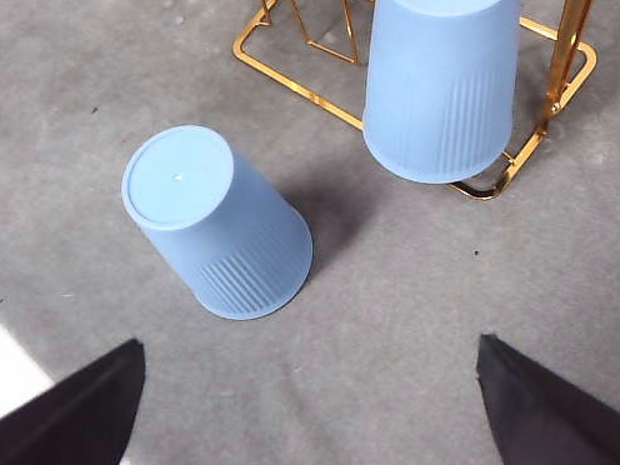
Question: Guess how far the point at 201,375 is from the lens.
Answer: 33.4 centimetres

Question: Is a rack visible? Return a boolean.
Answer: true

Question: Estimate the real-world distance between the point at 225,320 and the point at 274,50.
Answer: 20.6 centimetres

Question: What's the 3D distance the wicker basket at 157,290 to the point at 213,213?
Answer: not visible

